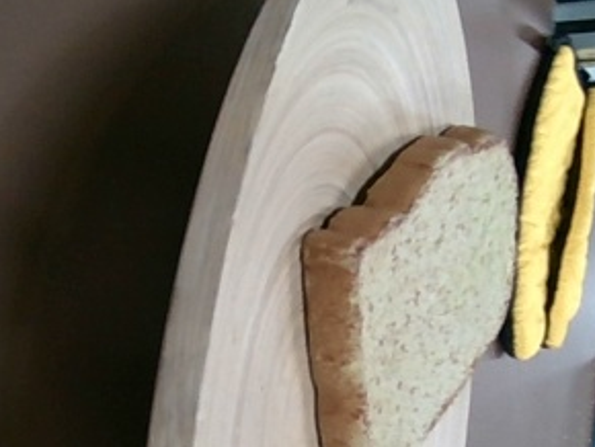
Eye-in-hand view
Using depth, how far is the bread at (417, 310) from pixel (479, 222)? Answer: A straight line from the bread at (417, 310) to pixel (479, 222) would be 57 mm long.
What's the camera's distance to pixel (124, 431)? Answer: Measured from the camera, pixel (124, 431) is 216 mm away.
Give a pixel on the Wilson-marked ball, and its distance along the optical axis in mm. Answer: There isn't a Wilson-marked ball in this view.
